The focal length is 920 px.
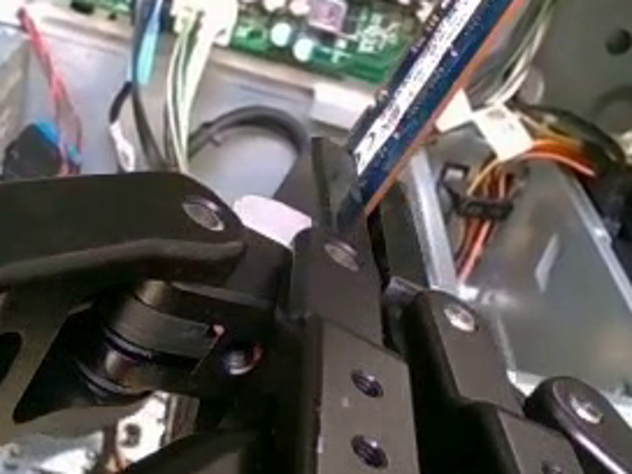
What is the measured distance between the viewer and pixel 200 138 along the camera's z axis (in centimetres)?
34.4

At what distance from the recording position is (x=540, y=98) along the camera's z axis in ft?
1.160

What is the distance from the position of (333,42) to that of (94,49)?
91 mm

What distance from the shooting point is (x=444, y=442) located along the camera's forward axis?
0.104 metres

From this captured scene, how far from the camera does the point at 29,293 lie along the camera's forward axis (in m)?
0.086

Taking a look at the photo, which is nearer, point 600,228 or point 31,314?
point 31,314

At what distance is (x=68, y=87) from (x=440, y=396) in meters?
0.279

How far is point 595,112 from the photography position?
35.8 centimetres

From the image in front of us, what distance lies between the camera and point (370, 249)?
130mm

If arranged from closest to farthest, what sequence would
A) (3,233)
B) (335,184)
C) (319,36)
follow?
(3,233) → (335,184) → (319,36)

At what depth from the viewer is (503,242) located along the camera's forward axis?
356 mm

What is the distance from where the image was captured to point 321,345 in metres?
0.096

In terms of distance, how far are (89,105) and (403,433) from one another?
0.292 metres

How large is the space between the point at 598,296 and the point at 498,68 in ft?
0.330

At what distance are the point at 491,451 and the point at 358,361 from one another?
1.6 cm

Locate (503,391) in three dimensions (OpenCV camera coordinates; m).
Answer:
(0.023, 0.019, 0.112)

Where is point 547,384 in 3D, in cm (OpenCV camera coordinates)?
(2.9, 1.9, 11.7)

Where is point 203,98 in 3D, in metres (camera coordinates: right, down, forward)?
(-0.044, -0.053, 0.355)

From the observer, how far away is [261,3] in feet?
1.067

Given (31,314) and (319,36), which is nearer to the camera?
(31,314)

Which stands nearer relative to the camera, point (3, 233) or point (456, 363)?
point (3, 233)

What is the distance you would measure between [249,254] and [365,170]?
34 millimetres

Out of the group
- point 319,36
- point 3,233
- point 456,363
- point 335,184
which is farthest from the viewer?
point 319,36
